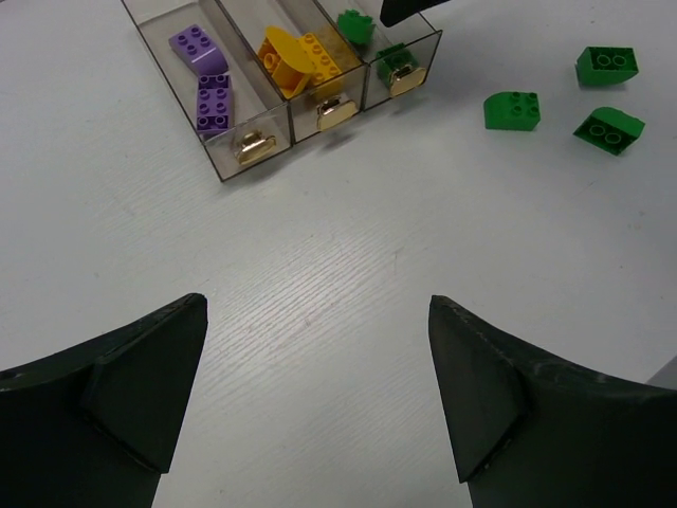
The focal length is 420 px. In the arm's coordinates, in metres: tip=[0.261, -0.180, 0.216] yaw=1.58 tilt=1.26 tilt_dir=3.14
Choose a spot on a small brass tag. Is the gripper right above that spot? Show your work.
Small brass tag: pixel (254, 148)
Going straight down, the gripper lands at: (317, 369)
Gap right in the picture ≈ -0.058 m
Gap up in the picture ≈ 0.184 m
Picture right, in the arm's axes = (cos(yaw), sin(yaw)) = (cos(1.58), sin(1.58)) = (-0.009, 1.000)
Picture up, in the arm's axes = (-sin(yaw), cos(yaw)) = (-1.000, -0.009)
Move = gap right · picture right + gap up · picture up = -0.058 · (-0.009, 1.000) + 0.184 · (-1.000, -0.009) = (-0.183, -0.060) m
Goal = tip + move = (0.261, -0.180) + (-0.183, -0.060) = (0.078, -0.240) m
Length of the move = √((-0.183)² + (-0.060)²) = 0.193 m
Lined up (within 0.02 m)? 0.193 ≥ 0.02, so no
